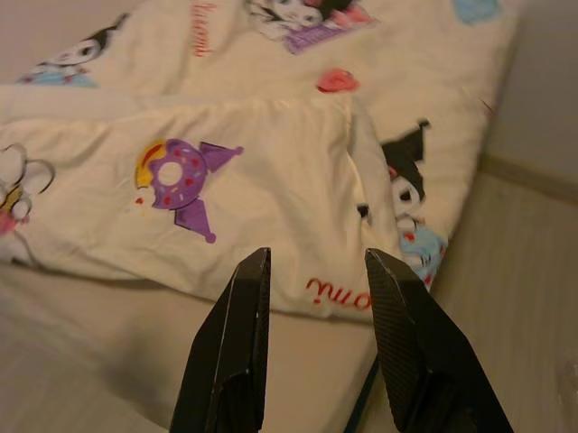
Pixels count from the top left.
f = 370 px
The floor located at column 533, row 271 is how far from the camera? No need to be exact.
Depth: 90 centimeters.
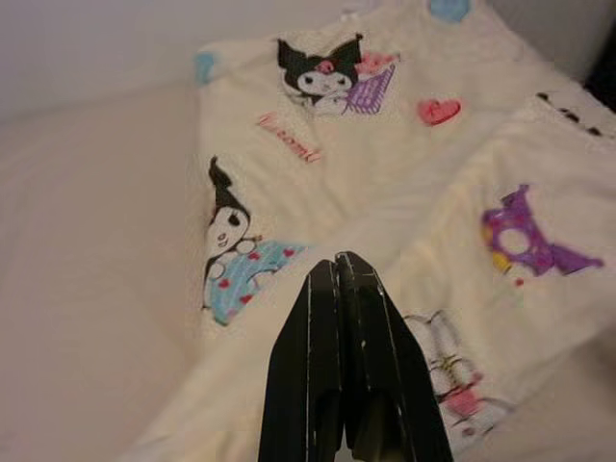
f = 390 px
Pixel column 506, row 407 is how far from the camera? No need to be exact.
Depth: 37 centimeters.
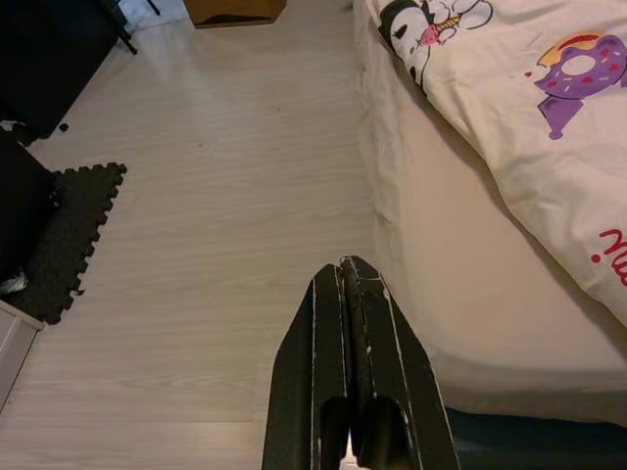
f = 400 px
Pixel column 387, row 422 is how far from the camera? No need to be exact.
Depth: 7 centimeters.
